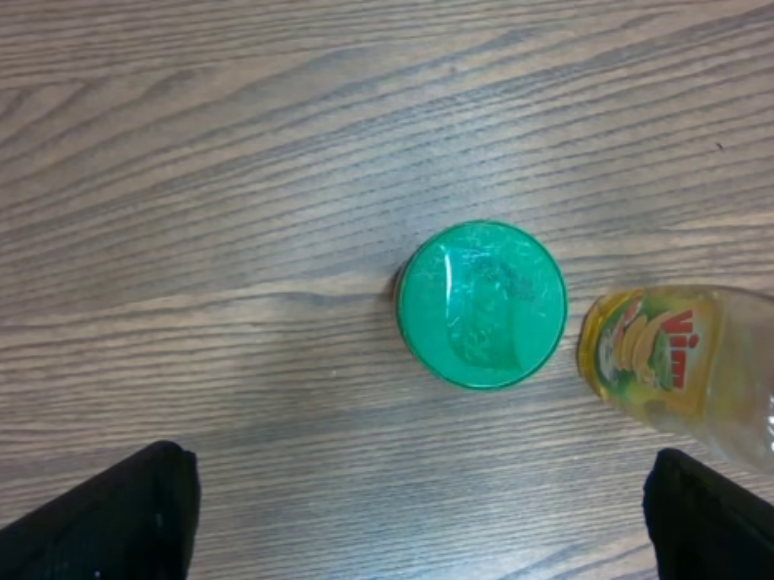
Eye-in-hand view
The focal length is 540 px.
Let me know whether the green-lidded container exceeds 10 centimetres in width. No
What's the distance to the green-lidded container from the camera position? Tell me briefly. Measured from the camera, the green-lidded container is 20.5 centimetres away.
